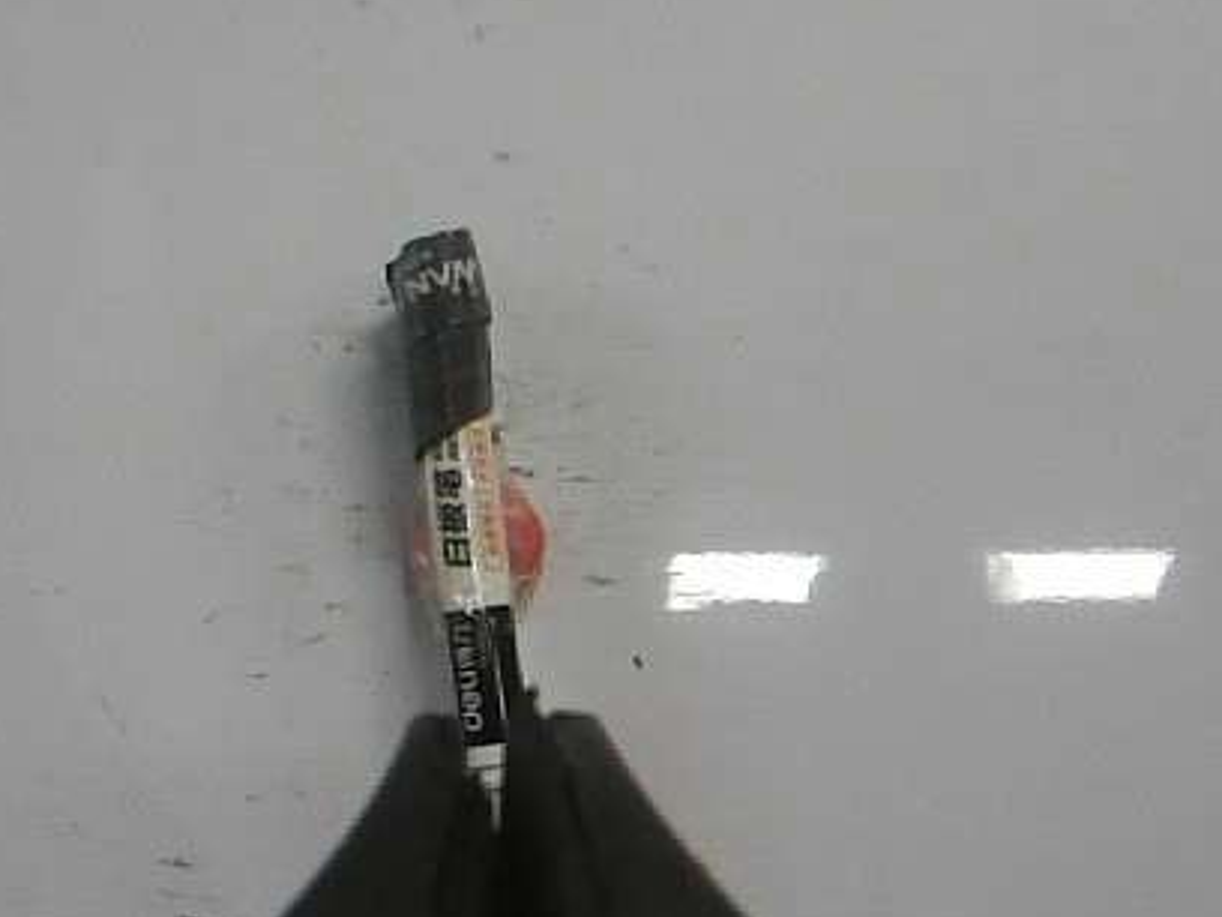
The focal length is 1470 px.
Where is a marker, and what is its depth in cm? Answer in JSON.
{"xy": [438, 295], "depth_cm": 30.2}
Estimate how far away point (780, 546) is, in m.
0.326
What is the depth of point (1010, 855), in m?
0.318
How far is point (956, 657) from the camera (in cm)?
32.2
